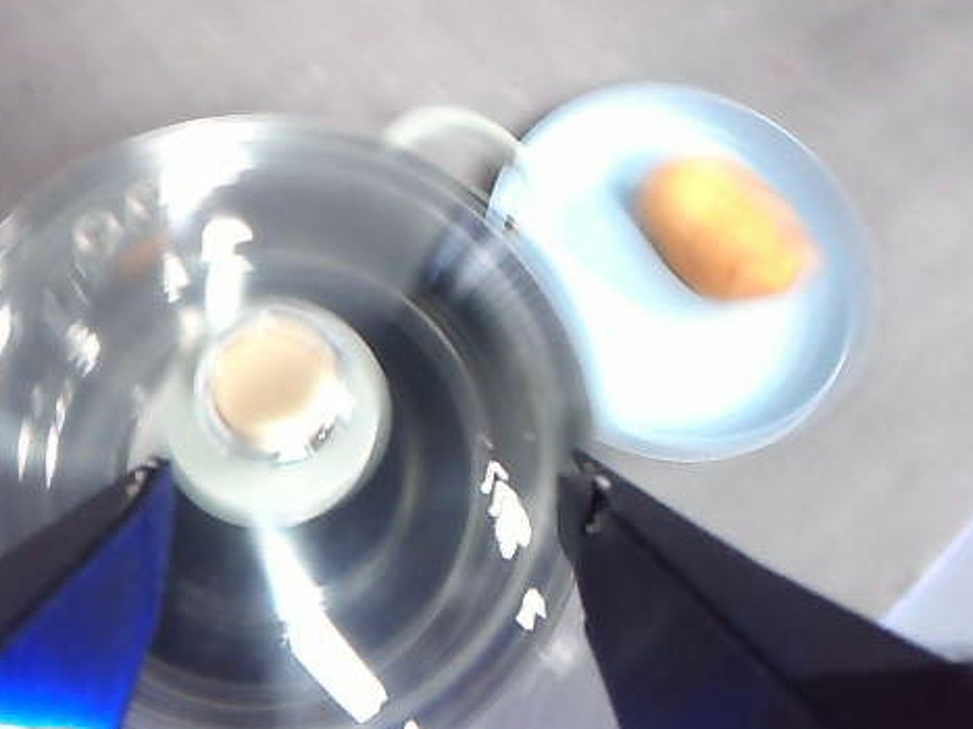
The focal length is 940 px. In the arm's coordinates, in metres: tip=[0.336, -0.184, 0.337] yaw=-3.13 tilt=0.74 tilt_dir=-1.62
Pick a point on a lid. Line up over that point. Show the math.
Lid: pixel (248, 440)
Spot straight below the gripper: (331, 622)
Offset right in the image ≈ -0.029 m
Offset up in the image ≈ 0.040 m
Image right, in the arm's axes = (cos(yaw), sin(yaw)) = (cos(-3.13), sin(-3.13)) = (-1.000, -0.012)
Image up, in the arm's axes = (-sin(yaw), cos(yaw)) = (0.012, -1.000)
Move = offset right × image right + offset up × image up = -0.029 × (-1.000, -0.012) + 0.040 × (0.012, -1.000) = (0.029, -0.040) m
Target = tip + move = (0.336, -0.184) + (0.029, -0.040) = (0.365, -0.224) m
Distance to move = √(0.029² + (-0.040)²) = 0.049 m
Lined up before moving (within 0.02 m)? 0.049 ≥ 0.02, so no
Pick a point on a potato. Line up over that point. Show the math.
Potato: pixel (721, 228)
Spot straight below the gripper: (331, 622)
Offset right in the image ≈ 0.190 m
Offset up in the image ≈ 0.181 m
Image right, in the arm's axes = (cos(yaw), sin(yaw)) = (cos(-3.13), sin(-3.13)) = (-1.000, -0.012)
Image up, in the arm's axes = (-sin(yaw), cos(yaw)) = (0.012, -1.000)
Move = offset right × image right + offset up × image up = 0.190 × (-1.000, -0.012) + 0.181 × (0.012, -1.000) = (-0.188, -0.183) m
Target = tip + move = (0.336, -0.184) + (-0.188, -0.183) = (0.148, -0.367) m
Distance to move = √((-0.188)² + (-0.183)²) = 0.262 m
Lined up before moving (within 0.02 m)? 0.262 ≥ 0.02, so no
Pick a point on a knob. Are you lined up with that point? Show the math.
Knob: pixel (269, 386)
Spot straight below the gripper: (331, 622)
Offset right in the image ≈ -0.022 m
Offset up in the image ≈ 0.055 m
Image right, in the arm's axes = (cos(yaw), sin(yaw)) = (cos(-3.13), sin(-3.13)) = (-1.000, -0.012)
Image up, in the arm's axes = (-sin(yaw), cos(yaw)) = (0.012, -1.000)
Move = offset right × image right + offset up × image up = -0.022 × (-1.000, -0.012) + 0.055 × (0.012, -1.000) = (0.023, -0.055) m
Target = tip + move = (0.336, -0.184) + (0.023, -0.055) = (0.359, -0.239) m
Distance to move = √(0.023² + (-0.055)²) = 0.060 m
Lined up (within 0.02 m)? 0.060 ≥ 0.02, so no
